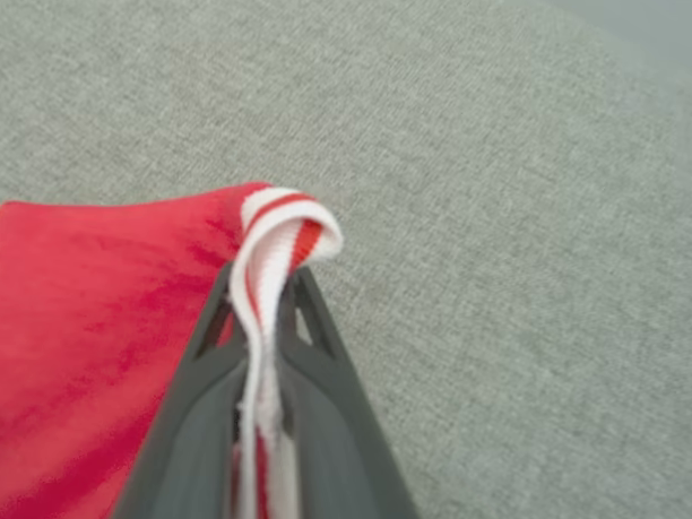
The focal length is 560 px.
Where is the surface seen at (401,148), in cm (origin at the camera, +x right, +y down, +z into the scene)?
(1.7, -3.3, 17.2)

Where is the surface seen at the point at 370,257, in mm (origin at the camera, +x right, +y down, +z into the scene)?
(6, -1, 152)

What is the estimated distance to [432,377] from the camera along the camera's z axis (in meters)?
0.14

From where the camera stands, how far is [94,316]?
0.12 metres

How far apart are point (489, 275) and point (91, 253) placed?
10.3 centimetres

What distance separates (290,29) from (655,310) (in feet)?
0.45

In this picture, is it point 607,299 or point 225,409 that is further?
point 607,299

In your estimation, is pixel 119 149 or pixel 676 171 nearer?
pixel 119 149

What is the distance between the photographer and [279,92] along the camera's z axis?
17.2cm

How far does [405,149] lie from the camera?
0.564 feet

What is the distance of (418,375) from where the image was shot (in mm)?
141

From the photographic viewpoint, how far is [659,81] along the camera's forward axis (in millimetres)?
224

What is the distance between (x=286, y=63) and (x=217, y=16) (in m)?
0.03

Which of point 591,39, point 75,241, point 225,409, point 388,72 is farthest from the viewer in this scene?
point 591,39

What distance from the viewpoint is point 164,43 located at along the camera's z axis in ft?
0.56

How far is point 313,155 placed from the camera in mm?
163

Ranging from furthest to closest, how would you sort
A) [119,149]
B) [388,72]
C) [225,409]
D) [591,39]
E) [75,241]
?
[591,39] > [388,72] > [119,149] > [75,241] > [225,409]

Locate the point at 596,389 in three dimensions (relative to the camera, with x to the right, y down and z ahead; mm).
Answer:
(60, 31, 150)

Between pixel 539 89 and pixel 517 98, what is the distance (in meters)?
0.01

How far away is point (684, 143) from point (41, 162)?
0.21m

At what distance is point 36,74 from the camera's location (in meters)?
0.15

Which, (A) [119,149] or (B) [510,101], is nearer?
(A) [119,149]

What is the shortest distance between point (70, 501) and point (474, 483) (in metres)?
0.09
